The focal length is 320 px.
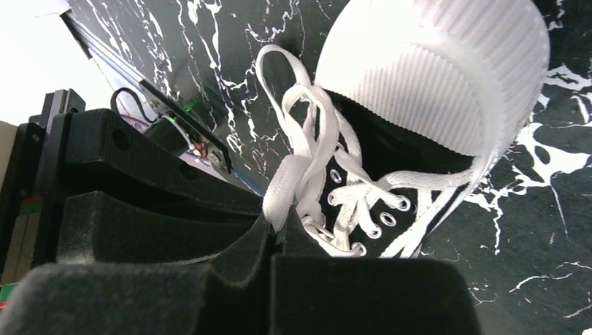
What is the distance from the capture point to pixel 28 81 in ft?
1.858

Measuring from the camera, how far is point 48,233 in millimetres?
85

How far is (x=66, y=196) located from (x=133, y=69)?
462mm

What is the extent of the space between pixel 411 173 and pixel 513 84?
49mm

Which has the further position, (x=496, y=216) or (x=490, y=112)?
(x=496, y=216)

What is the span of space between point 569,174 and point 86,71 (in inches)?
30.24

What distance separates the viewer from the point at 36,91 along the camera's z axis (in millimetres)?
585

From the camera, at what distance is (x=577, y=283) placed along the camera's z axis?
0.559 ft

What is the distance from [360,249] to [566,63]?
0.400 ft

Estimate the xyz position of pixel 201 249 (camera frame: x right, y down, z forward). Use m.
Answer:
(-0.037, 0.032, 0.124)

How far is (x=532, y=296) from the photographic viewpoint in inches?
7.95

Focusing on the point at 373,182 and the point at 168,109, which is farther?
the point at 168,109

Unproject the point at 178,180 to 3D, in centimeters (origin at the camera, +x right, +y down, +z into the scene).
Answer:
(-4.7, 0.5, 12.6)

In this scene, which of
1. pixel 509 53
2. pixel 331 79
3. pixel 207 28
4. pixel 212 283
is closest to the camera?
pixel 212 283

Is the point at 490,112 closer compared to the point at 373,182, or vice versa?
the point at 490,112

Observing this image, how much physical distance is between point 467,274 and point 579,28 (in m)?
0.187

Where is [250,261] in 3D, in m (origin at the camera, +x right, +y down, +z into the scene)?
(-0.011, 0.024, 0.079)

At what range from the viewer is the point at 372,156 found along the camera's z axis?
0.488 feet

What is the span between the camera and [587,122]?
0.118 metres

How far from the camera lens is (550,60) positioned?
0.371ft

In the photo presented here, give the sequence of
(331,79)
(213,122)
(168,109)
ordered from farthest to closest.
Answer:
(168,109) → (213,122) → (331,79)

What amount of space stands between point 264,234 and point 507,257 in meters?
0.172

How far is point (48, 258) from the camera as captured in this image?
0.083m
